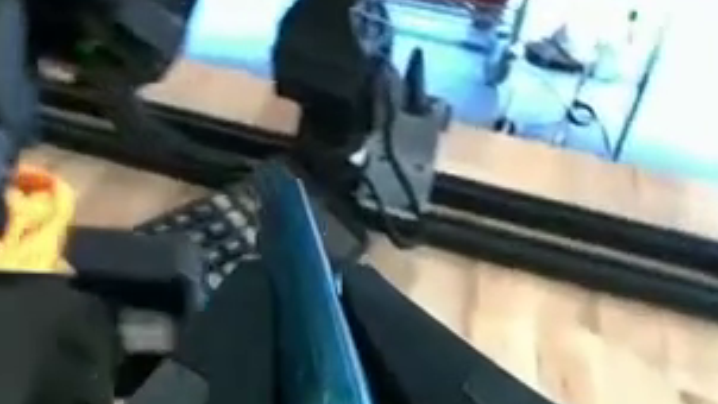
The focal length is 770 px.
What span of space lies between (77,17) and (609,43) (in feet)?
8.87

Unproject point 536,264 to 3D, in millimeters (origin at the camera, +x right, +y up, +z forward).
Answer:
(131, -47, 611)

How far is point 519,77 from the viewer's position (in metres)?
2.46

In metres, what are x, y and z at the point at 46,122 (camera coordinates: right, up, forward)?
(-0.271, 0.069, 0.634)

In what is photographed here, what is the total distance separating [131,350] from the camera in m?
0.18

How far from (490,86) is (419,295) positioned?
189.9 centimetres

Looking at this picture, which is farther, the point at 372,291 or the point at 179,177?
the point at 179,177

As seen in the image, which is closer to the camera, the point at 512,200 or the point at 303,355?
the point at 303,355

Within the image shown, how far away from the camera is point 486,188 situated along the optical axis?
65.7 centimetres

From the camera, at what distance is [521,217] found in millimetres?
644

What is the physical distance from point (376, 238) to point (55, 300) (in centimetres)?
45.5

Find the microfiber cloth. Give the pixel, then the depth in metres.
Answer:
(29,212), 0.489 metres

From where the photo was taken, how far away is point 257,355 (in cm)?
7.6

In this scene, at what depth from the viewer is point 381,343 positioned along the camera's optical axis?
8.3 cm

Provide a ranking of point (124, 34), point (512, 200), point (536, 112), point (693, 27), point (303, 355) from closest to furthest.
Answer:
1. point (303, 355)
2. point (124, 34)
3. point (512, 200)
4. point (536, 112)
5. point (693, 27)

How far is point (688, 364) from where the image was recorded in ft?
1.85

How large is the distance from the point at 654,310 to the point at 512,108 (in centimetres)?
172.9

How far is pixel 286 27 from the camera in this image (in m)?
0.52
